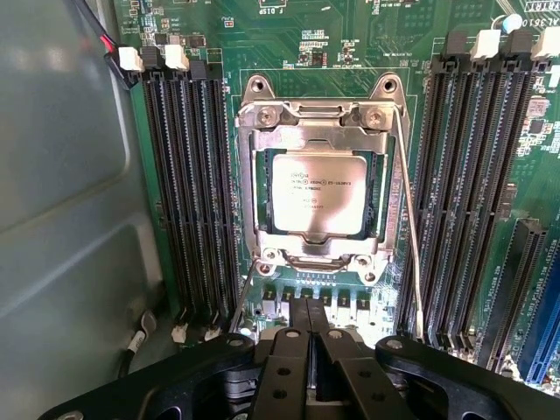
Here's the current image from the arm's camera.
* **the cpu at column 318, row 193 depth (from camera):** 16.0 centimetres
* **the mobo at column 262, row 45 depth (from camera):** 14.6 centimetres
* **the spot at column 206, row 331 depth (from camera):** 20.0 centimetres
* **the spot at column 519, row 85 depth (from camera):** 13.1 centimetres
* **the spot at column 491, row 198 depth (from camera):** 15.2 centimetres
* **the spot at column 55, row 358 depth (from camera):** 13.7 centimetres
* **depth at the spot at column 484, row 175:** 15.0 centimetres
* **sensor-to-spot at column 463, row 50 distance:** 11.8 centimetres
